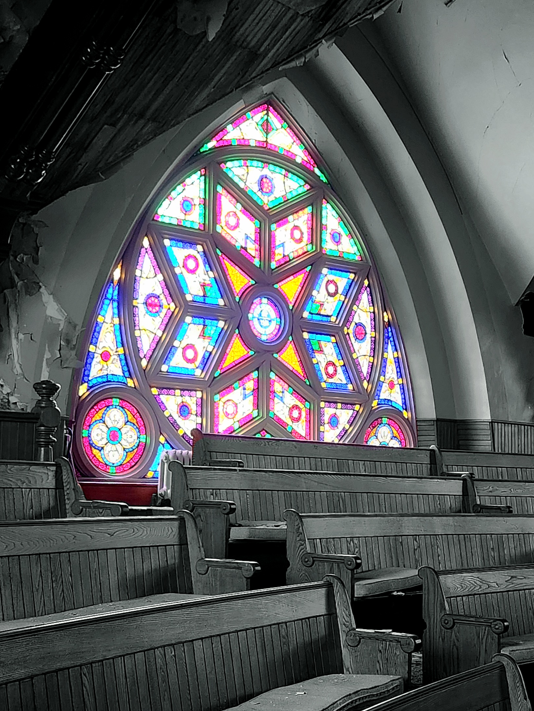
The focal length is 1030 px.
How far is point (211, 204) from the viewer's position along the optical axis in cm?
657

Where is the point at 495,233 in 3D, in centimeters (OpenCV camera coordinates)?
(163, -87, 735)

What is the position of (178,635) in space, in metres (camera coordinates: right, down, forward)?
(-0.19, 0.59, 2.17)

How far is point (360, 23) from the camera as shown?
22.1ft

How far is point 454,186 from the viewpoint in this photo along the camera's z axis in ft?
24.2

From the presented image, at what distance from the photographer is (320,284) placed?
7.10 meters

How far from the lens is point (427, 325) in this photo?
289 inches

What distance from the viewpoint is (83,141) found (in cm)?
451

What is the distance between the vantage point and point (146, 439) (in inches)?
235

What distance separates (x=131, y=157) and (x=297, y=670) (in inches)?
128

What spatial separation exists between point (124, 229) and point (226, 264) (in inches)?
39.9

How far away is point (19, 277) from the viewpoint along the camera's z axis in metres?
5.13

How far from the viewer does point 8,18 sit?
3911mm

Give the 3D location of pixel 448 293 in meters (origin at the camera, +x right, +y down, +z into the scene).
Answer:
(1.29, -0.44, 7.33)

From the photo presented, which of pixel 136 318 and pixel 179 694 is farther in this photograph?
pixel 136 318

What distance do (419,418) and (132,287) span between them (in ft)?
7.93

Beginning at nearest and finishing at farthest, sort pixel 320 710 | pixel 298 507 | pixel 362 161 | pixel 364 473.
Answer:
pixel 320 710, pixel 298 507, pixel 364 473, pixel 362 161

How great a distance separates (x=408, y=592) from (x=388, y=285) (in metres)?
4.23

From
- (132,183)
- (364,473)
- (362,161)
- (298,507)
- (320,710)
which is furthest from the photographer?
(362,161)

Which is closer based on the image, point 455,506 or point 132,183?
point 455,506

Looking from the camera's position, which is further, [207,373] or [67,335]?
[207,373]

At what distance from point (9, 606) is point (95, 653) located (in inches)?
22.2

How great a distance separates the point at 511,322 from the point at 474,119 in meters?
1.48
